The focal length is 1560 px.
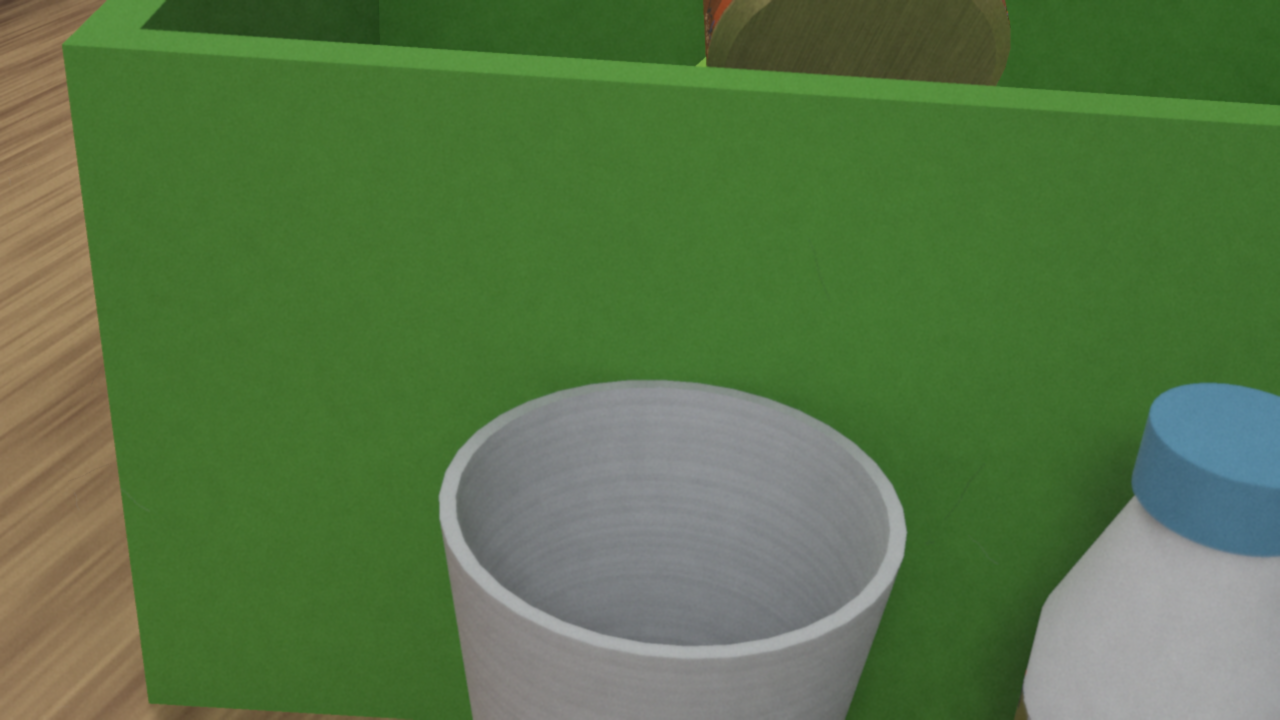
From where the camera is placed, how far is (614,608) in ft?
1.15

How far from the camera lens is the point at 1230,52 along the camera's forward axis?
593mm

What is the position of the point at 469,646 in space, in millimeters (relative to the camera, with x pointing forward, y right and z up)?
(291, -32, -53)

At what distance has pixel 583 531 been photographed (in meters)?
0.34

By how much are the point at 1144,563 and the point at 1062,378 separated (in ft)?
0.29

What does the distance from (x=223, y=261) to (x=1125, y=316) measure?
18.8 cm

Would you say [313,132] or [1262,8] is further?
[1262,8]

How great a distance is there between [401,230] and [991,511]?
0.14 metres

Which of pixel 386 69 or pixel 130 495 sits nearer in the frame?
pixel 386 69

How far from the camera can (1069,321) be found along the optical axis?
326mm

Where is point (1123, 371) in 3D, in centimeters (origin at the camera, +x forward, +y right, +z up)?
(33.2, 10.3, -0.2)

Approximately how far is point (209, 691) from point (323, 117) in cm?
15.7

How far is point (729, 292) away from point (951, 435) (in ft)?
0.20

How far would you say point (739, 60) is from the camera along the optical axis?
1.233ft

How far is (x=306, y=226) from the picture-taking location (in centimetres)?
31.8

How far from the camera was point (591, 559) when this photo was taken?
345 mm

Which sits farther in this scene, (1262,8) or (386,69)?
(1262,8)

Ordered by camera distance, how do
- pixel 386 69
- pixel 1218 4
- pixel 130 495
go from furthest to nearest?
pixel 1218 4
pixel 130 495
pixel 386 69

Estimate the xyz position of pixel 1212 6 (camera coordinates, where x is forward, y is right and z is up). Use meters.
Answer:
(0.584, 0.215, 0.133)

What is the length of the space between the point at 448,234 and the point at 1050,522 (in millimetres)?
150

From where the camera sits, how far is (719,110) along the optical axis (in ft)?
1.00

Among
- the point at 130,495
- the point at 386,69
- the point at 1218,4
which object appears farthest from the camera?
the point at 1218,4

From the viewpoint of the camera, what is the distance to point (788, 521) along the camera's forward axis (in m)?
0.33
